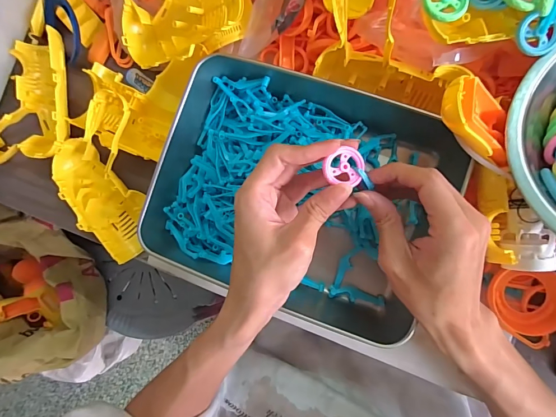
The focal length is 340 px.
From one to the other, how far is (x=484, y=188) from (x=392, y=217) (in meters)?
0.09

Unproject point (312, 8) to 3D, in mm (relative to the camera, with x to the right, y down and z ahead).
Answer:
(31, -178, 302)

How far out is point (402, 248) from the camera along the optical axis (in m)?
0.24

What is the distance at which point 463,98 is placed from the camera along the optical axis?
224 mm

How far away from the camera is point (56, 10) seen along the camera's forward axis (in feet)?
1.20

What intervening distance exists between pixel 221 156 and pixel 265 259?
136 mm

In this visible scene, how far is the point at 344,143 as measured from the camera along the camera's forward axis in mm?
237

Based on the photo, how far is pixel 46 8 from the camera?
0.36 metres

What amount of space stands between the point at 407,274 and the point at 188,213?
0.20 m

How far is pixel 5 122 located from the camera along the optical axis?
0.37 metres

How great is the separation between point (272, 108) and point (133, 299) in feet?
1.72

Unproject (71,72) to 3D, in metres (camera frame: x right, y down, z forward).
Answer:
(-0.225, -0.148, 0.370)

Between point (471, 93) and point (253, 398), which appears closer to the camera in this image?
point (471, 93)

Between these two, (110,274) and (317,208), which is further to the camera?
(110,274)

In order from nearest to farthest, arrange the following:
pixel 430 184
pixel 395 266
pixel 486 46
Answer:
pixel 430 184 → pixel 395 266 → pixel 486 46

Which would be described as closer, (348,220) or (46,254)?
(348,220)

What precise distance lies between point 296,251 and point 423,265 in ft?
0.28

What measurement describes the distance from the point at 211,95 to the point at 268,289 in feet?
0.68

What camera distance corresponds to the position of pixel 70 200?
353mm

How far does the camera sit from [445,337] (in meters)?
0.25

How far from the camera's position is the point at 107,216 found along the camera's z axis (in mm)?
360

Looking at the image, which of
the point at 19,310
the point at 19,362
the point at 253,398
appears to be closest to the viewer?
the point at 253,398

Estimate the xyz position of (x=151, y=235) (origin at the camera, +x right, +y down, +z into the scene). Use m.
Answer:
(-0.119, 0.025, 0.318)
